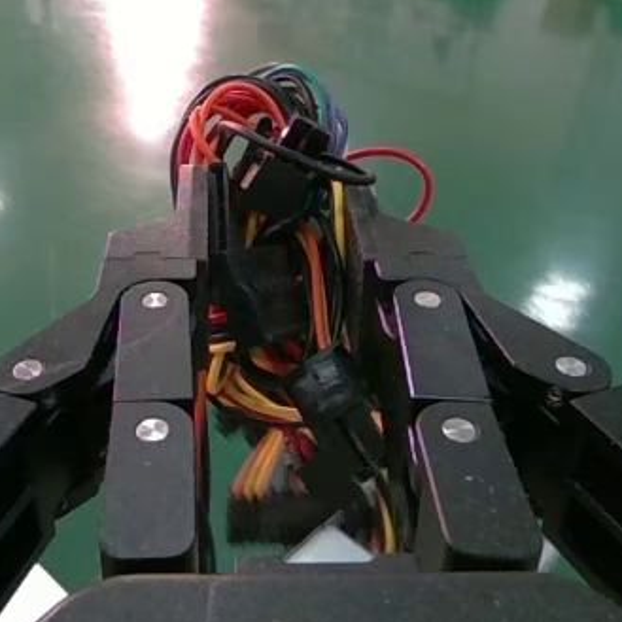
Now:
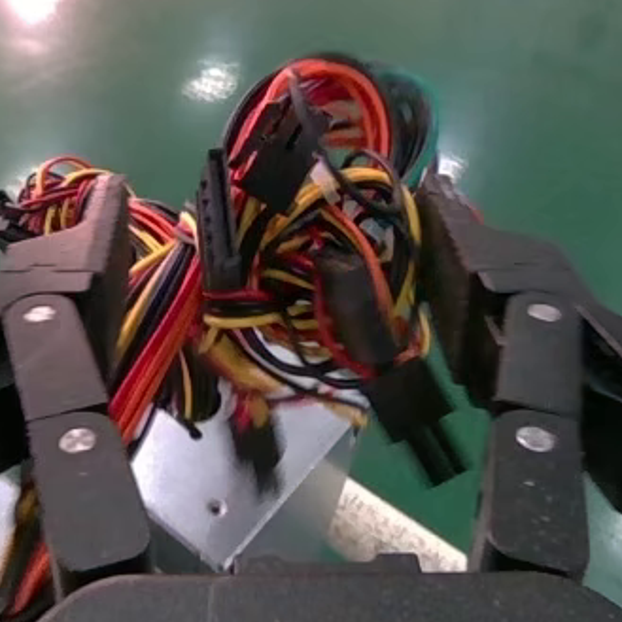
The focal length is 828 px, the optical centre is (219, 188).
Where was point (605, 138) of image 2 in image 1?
out of view
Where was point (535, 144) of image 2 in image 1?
out of view
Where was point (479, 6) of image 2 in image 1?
[602, 127]
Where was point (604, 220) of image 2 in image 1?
out of view
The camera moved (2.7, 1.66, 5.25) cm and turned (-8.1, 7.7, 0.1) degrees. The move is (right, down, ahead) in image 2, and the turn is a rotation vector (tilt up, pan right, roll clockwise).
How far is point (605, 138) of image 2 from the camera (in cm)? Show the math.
In image 1: out of view, so can't triangulate
Depth by eye ≈ 251.9 cm
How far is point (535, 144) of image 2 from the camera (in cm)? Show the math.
In image 1: out of view, so can't triangulate
Depth by eye ≈ 243.7 cm
